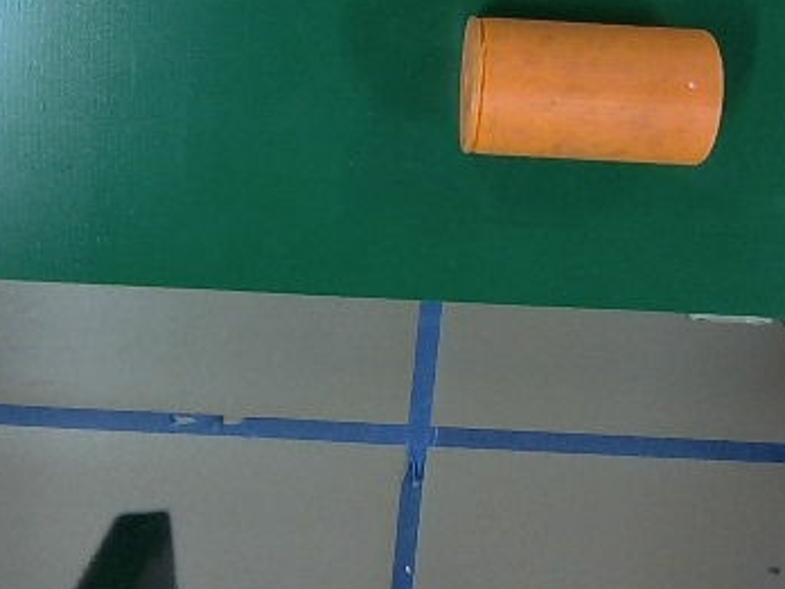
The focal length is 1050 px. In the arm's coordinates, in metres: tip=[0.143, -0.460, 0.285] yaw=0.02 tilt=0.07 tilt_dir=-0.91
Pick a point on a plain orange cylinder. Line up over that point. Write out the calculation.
Plain orange cylinder: at (607, 93)
Where the gripper would land: (417, 212)
Gap right in the picture ≈ 0.060 m
Gap up in the picture ≈ 0.045 m
Picture right, in the arm's axes = (cos(yaw), sin(yaw)) = (cos(0.02), sin(0.02)) = (1.000, 0.020)
Picture up, in the arm's axes = (-sin(yaw), cos(yaw)) = (-0.020, 1.000)
Move = gap right * picture right + gap up * picture up = 0.060 * (1.000, 0.020) + 0.045 * (-0.020, 1.000) = (0.059, 0.046) m
Goal = tip + move = (0.143, -0.460) + (0.059, 0.046) = (0.202, -0.414) m
Distance to move = sqrt(0.059^2 + 0.046^2) = 0.075 m
Lined up before the move (within 0.02 m)? 0.075 >= 0.02, so no
